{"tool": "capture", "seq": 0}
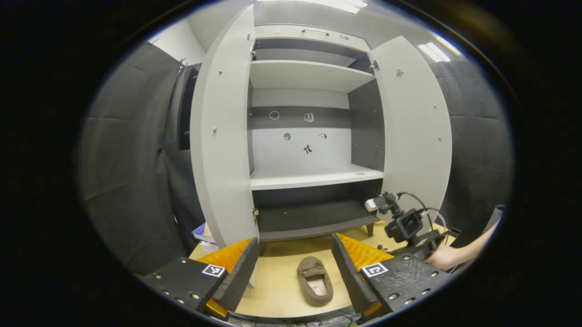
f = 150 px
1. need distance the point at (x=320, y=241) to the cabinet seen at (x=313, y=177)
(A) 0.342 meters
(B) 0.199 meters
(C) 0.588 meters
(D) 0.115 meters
(A)
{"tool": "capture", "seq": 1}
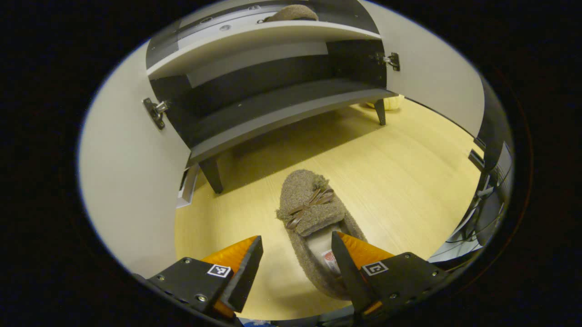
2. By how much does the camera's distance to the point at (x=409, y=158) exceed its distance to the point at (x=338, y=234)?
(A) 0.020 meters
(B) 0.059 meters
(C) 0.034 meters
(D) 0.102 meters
(D)
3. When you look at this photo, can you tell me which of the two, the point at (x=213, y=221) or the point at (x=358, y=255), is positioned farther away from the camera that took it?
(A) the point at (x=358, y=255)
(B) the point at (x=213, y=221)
(B)
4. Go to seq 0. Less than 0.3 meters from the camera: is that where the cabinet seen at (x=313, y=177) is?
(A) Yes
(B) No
(B)
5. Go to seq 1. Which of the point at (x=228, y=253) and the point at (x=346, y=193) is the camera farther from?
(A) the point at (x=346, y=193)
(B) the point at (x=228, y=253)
(A)
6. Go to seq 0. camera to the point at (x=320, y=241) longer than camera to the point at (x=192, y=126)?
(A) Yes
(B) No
(A)
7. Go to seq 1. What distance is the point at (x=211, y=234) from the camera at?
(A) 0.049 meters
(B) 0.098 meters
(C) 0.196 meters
(C)
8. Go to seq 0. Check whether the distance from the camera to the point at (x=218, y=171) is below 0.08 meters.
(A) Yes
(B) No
(B)
